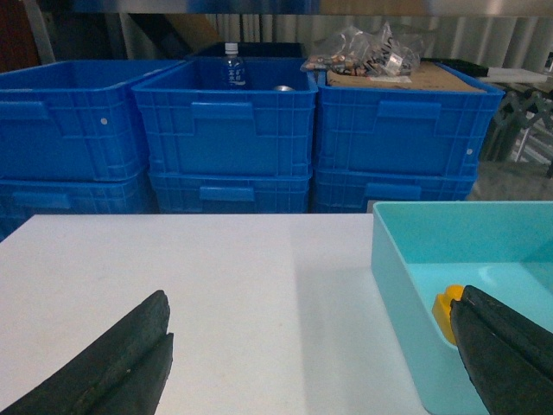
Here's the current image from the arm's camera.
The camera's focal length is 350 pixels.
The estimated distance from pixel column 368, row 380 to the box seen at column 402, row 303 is 0.085 meters.
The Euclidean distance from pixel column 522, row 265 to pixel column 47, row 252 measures 0.708 meters.
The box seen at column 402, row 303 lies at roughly 0.361 meters from the camera.
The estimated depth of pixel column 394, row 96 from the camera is 0.608 meters.
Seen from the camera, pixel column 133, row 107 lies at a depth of 0.609 meters.
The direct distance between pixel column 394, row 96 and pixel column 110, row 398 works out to 0.632 meters.
